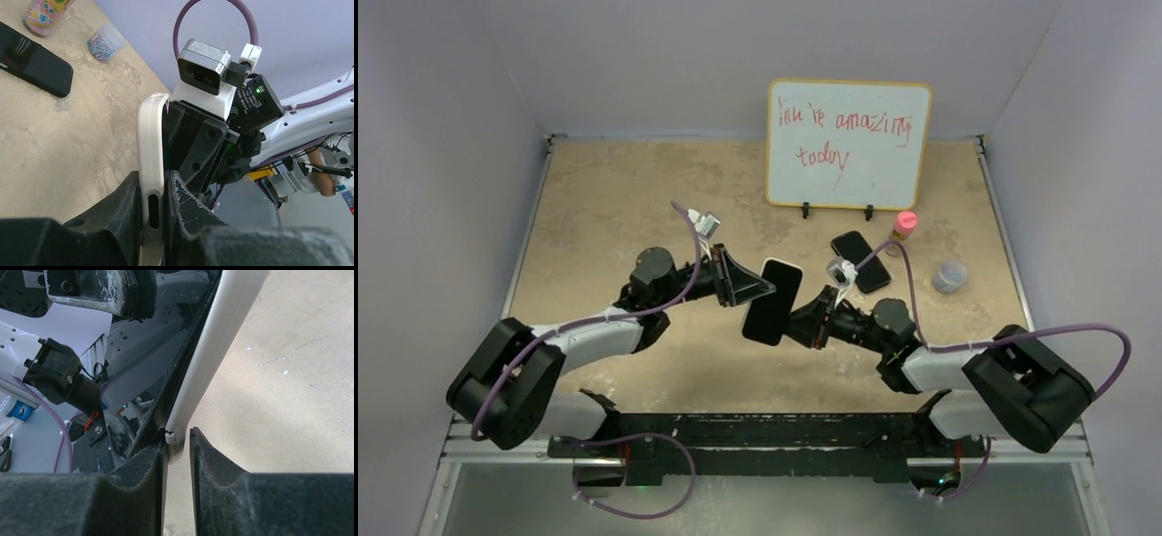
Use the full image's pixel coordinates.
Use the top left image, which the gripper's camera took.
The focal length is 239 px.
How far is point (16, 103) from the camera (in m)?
0.31
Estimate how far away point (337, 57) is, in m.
0.60
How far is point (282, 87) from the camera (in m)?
0.67
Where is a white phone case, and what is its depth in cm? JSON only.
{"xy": [150, 139], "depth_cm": 10.9}
